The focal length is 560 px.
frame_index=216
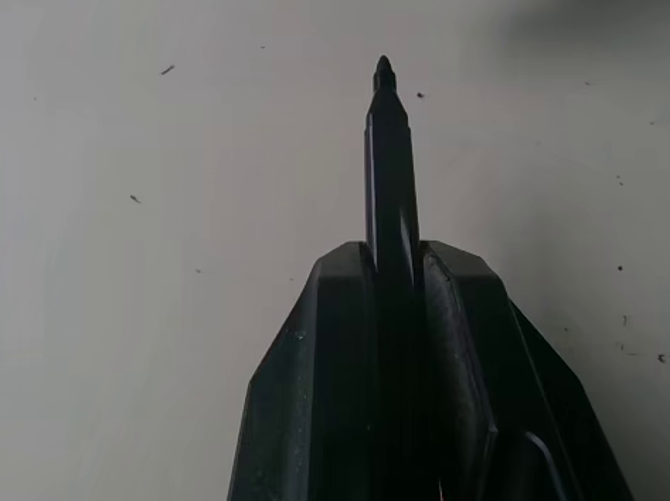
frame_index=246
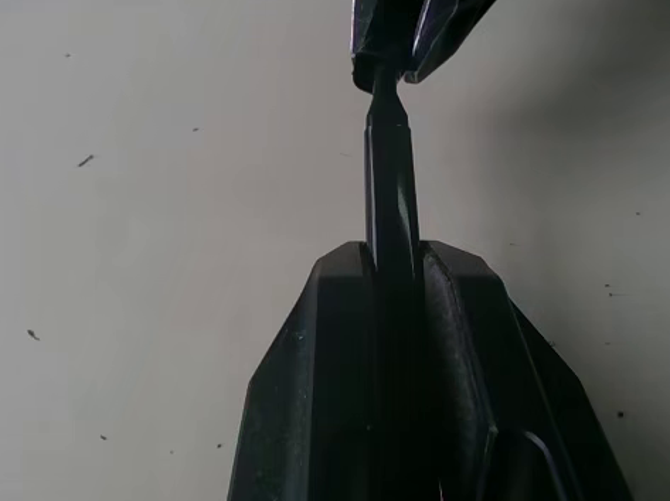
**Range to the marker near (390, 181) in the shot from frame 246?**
10.1 centimetres

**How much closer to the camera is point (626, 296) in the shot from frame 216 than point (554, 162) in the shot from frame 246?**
2.8 centimetres

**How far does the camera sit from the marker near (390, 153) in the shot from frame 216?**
10.3 centimetres

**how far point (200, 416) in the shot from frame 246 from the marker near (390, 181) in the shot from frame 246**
5.6 centimetres

